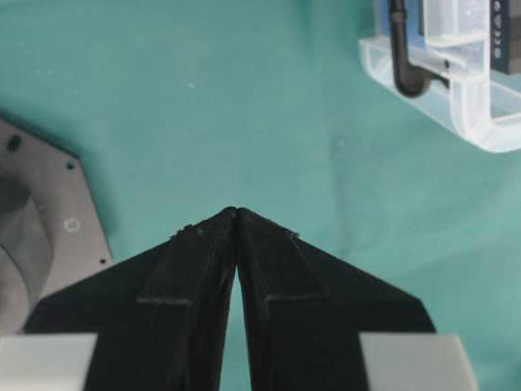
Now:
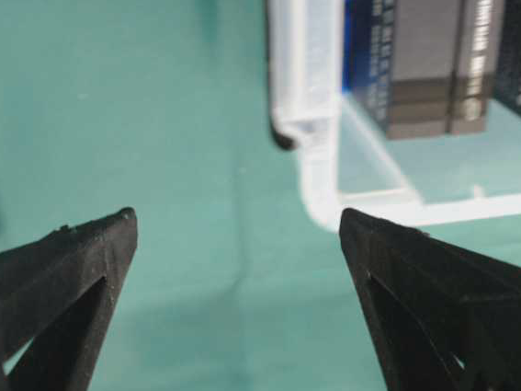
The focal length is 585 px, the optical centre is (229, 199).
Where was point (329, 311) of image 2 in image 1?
[429, 278]
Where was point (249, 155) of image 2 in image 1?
[347, 127]
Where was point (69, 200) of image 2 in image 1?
[179, 191]
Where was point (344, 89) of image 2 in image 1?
hidden
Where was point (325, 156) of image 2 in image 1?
[480, 79]
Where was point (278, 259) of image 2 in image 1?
[379, 230]
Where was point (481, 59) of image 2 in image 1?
out of view
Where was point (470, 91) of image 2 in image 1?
out of view
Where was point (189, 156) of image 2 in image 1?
[291, 135]
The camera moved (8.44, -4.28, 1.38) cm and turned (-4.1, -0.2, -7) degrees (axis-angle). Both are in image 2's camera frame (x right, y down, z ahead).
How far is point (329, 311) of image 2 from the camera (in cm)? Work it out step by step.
In image 1: (429, 278)
Lens distortion: small
Without the rotation = (429, 278) rotated by (4.1, 0.2, 7) degrees = (421, 260)
Parallax in x = 421 - 329 = 92 px
Pixels from centre = 421 - 229 = 192 px
Depth = (focal length * move right - pixels from centre * move ahead) / parallax = (585 * 8.44 - 192 * 1.38) / 92 = (4937.4 - 264.96) / 92 = 4672.44 / 92 = 50.8 cm
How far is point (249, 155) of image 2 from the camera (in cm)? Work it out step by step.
In image 1: (347, 127)
Lens distortion: small
Without the rotation = (347, 127) rotated by (4.1, 0.2, 7) degrees = (361, 99)
Parallax in x = 361 - 249 = 112 px
Pixels from centre = 361 - 229 = 132 px
Depth = (focal length * move right - pixels from centre * move ahead) / parallax = (585 * 8.44 - 132 * 1.38) / 112 = (4937.4 - 182.16) / 112 = 4755.24 / 112 = 42.5 cm
